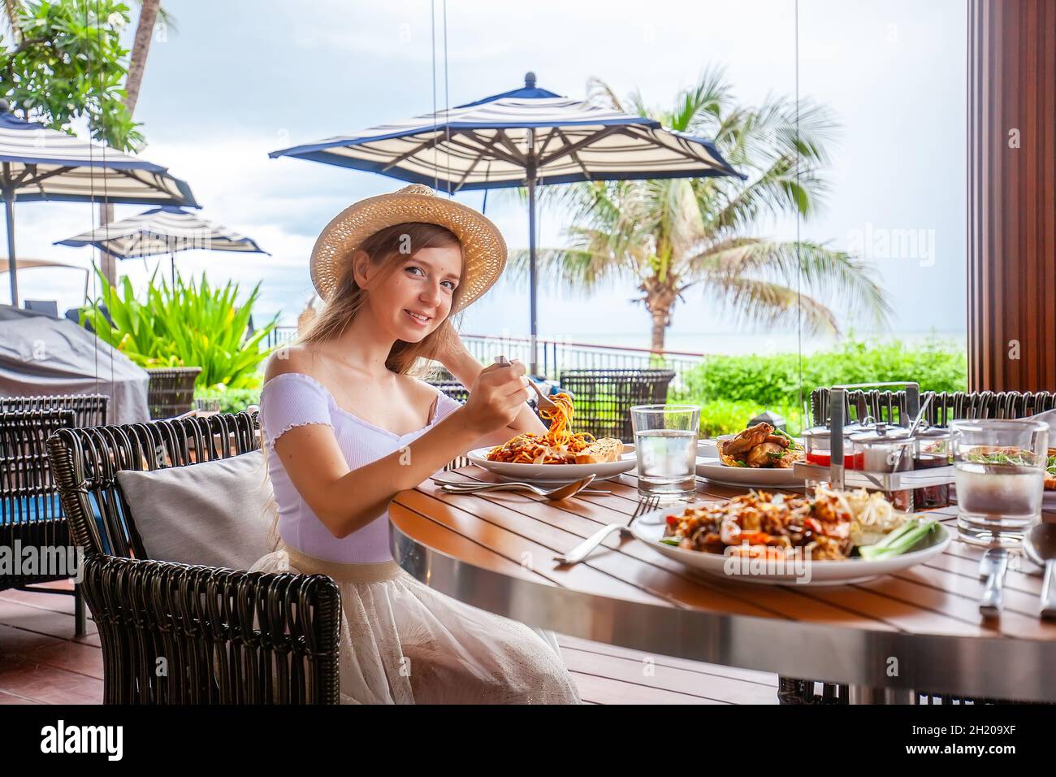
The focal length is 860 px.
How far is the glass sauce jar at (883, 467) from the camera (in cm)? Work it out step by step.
Endpoints: (900, 428), (900, 509)
Real span ≈ 11.0 cm
Span in pixels = 509 − 428 = 81 px
Distance from the camera = focal length × real span / span in pixels = 860 × 11.0 / 81 = 116.8 cm
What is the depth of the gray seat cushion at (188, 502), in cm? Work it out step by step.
Endpoints: (128, 505), (275, 505)
Real span ≈ 27.8 cm
Span in pixels = 275 − 128 = 147 px
Distance from the camera = focal length × real span / span in pixels = 860 × 27.8 / 147 = 162.6 cm
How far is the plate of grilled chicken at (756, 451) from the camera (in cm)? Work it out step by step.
Endpoints: (698, 456), (803, 455)
Real span ≈ 17.7 cm
Span in pixels = √((803 − 698)² + (456 − 455)²) = 105 px
Distance from the camera = focal length × real span / span in pixels = 860 × 17.7 / 105 = 145.0 cm
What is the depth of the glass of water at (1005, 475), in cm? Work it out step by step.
Endpoints: (1000, 420), (1001, 546)
Real span ≈ 14.8 cm
Span in pixels = √((1001 − 1000)² + (546 − 420)²) = 126 px
Distance from the camera = focal length × real span / span in pixels = 860 × 14.8 / 126 = 101.0 cm
